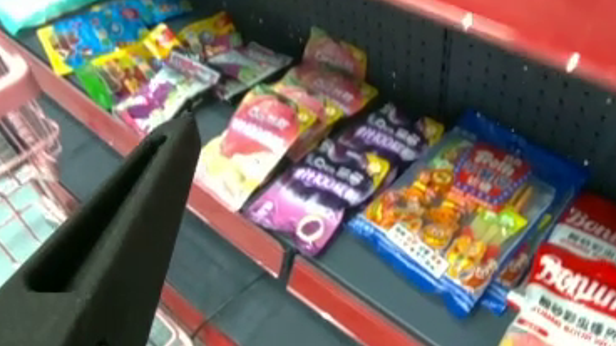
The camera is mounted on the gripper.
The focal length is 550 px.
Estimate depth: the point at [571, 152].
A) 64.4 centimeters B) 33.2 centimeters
A
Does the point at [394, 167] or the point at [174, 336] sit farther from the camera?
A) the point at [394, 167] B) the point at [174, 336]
B
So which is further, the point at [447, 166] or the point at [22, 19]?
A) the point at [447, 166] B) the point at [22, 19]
B
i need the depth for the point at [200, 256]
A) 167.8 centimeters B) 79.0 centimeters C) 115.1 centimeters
C
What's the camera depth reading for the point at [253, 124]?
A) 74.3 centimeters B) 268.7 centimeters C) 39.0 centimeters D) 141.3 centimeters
A
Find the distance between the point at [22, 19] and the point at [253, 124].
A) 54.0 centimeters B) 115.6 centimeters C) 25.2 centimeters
A
